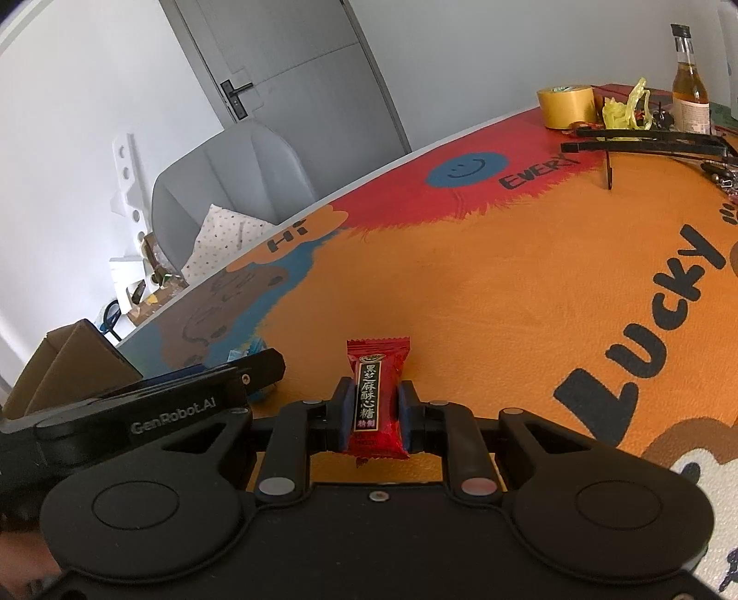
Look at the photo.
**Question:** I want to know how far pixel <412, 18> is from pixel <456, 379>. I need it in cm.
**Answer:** 147.5

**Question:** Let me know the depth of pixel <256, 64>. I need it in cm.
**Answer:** 135.8

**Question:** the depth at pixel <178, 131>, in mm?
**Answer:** 1375

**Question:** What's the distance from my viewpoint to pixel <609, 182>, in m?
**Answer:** 0.234

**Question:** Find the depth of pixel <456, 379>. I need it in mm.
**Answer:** 170

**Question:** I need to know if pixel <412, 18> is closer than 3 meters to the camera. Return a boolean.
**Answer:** True

